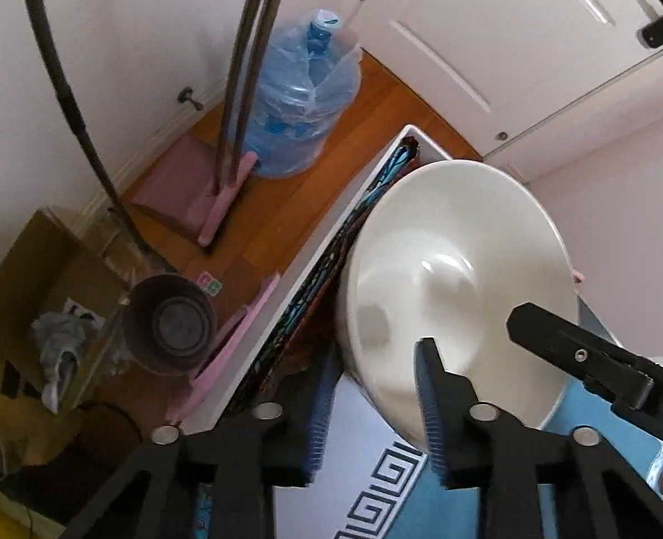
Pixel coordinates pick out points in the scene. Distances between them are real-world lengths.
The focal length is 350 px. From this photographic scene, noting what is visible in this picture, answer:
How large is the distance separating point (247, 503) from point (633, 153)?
1183mm

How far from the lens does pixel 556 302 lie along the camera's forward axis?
0.424ft

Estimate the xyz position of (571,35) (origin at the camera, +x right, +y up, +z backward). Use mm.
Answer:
(612, 643, -584)

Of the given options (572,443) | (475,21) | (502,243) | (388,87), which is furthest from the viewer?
(388,87)

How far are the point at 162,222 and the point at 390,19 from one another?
0.932 metres

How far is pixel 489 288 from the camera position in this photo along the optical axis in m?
0.148

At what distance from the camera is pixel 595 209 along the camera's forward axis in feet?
2.638

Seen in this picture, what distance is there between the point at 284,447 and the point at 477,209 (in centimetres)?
11.8

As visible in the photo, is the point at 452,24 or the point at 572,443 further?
the point at 452,24

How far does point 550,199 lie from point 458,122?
1.452ft

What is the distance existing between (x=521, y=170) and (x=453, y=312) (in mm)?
1147

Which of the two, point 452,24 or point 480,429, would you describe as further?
point 452,24

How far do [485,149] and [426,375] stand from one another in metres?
1.216

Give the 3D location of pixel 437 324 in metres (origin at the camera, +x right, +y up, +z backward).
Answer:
(0.047, -0.024, -0.146)

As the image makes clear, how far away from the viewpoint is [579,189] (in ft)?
3.056

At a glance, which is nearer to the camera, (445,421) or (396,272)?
(445,421)

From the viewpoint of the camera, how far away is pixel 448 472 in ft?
0.194

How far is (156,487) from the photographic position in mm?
53

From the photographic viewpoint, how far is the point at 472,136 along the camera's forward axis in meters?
1.083

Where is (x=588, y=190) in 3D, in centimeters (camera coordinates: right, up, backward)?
(84.5, 27.3, -88.6)

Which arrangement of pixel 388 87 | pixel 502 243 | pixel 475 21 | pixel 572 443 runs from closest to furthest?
pixel 572 443 → pixel 502 243 → pixel 475 21 → pixel 388 87

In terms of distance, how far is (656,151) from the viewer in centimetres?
61.9

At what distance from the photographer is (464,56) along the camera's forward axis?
858 mm
